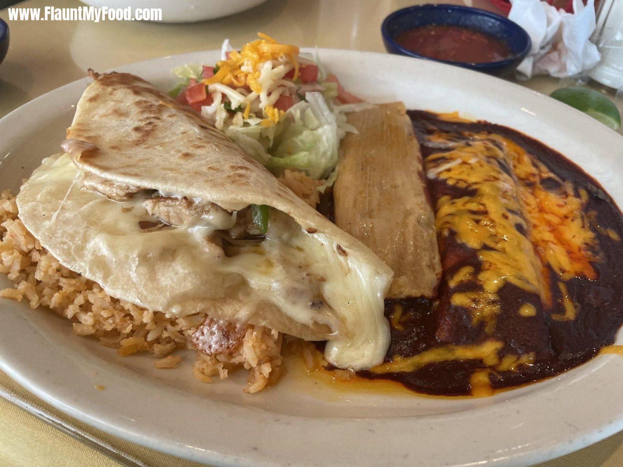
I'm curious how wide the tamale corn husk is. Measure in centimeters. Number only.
4.8
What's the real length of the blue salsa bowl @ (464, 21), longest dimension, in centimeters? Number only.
10.5
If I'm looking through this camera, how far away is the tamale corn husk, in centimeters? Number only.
33.9
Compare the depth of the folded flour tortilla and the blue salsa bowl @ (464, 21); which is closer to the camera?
folded flour tortilla
